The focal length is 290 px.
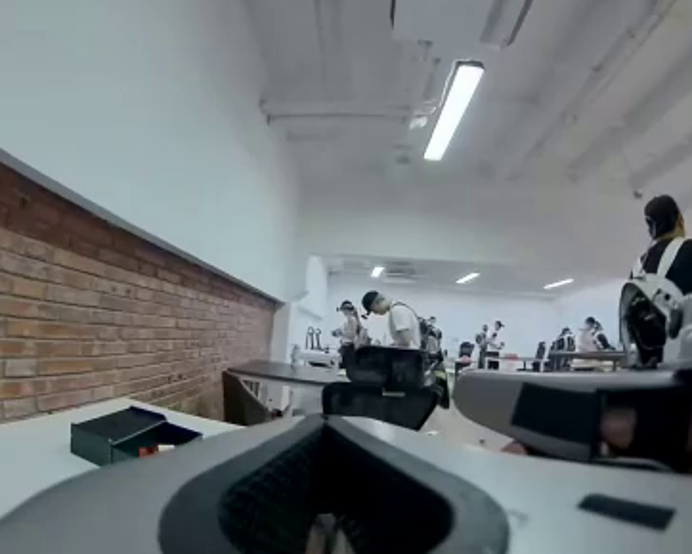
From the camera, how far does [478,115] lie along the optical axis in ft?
9.124

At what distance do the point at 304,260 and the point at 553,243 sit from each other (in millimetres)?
3585

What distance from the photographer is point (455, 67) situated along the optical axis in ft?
5.321

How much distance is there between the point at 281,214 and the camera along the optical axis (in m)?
2.949

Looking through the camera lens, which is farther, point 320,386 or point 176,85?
point 320,386

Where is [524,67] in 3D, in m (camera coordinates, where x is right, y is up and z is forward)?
(1.643, 1.871, 2.064)

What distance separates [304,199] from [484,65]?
2.678 metres

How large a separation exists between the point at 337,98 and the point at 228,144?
57.48 inches

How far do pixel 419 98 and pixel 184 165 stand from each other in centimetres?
180.4

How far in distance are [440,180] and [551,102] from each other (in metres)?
1.724

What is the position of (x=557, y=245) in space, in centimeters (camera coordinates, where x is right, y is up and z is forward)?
(311.3, 45.9, 377.6)

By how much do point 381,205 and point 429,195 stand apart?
0.682 metres

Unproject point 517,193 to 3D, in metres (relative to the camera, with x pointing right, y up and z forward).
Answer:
(2.516, 1.208, 3.860)

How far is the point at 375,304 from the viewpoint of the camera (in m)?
2.491

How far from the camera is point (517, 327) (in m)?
5.494

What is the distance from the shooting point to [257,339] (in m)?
2.853

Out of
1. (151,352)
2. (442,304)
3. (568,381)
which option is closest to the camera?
(568,381)

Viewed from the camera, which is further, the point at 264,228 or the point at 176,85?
the point at 264,228

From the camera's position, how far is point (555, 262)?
3.747 metres

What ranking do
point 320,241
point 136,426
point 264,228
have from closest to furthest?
point 136,426, point 264,228, point 320,241

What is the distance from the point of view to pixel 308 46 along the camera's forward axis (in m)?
1.845

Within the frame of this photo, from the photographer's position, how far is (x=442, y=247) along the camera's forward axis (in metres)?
3.738

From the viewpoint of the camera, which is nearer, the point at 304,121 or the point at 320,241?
the point at 304,121
